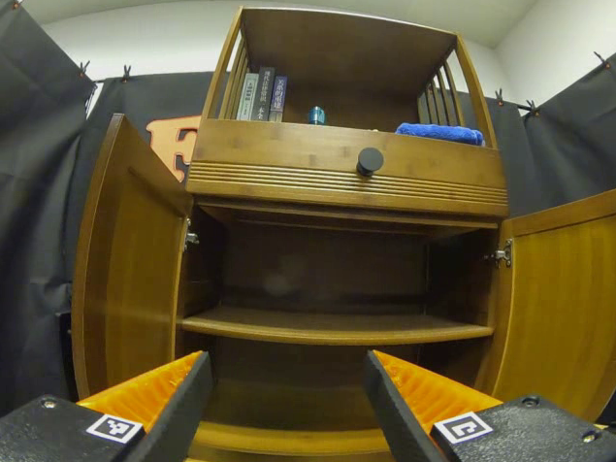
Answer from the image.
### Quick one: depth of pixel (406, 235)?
Roughly 868mm.

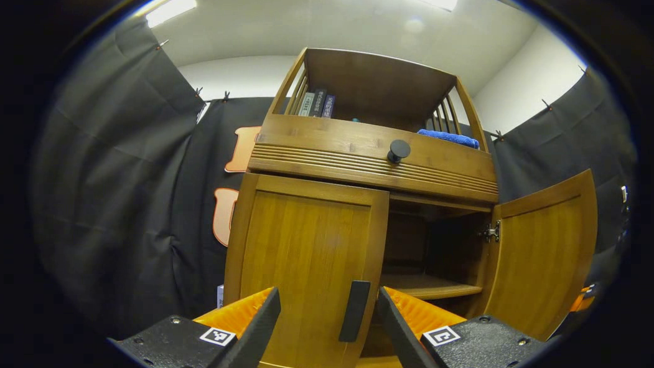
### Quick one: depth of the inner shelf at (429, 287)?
Roughly 365mm.

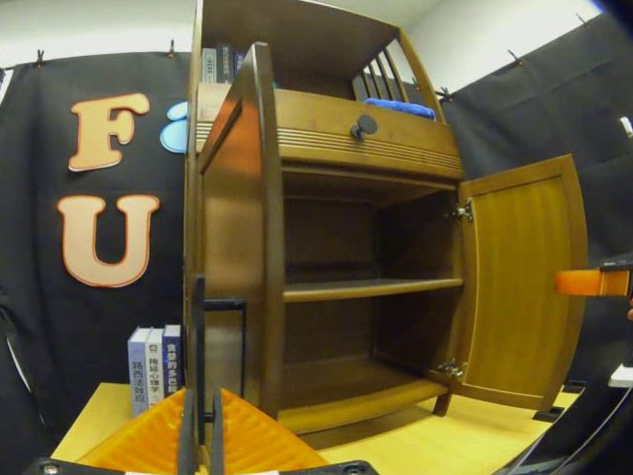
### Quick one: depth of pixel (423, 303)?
Roughly 795mm.

